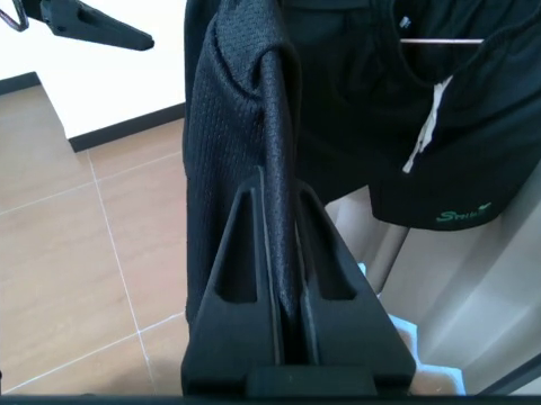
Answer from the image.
Q: How much farther from the camera is pixel (97,173) than pixel (482,221)?
[a] 93.7 centimeters
[b] 135.0 centimeters
A: a
Q: Please tell me the depth of pixel (441,27) as seen from the camera.
[a] 483.2 centimeters
[b] 223.7 centimeters
[c] 47.9 centimeters
[d] 103.6 centimeters
A: c
Q: Work out whether pixel (382,57) or pixel (484,259) is the more distant one.
[a] pixel (382,57)
[b] pixel (484,259)
A: b
Q: What distance is pixel (67,344) from the camera at?
[a] 112.7 centimeters
[b] 195.9 centimeters
A: a
Q: What's the as-the-crow-flies distance from pixel (441,27) to pixel (484,259)?
[a] 72.8 centimeters
[b] 50.4 centimeters
A: b
Q: From the camera's point of view, is pixel (381,263) more than 250 centimeters away?
[a] Yes
[b] No
A: b
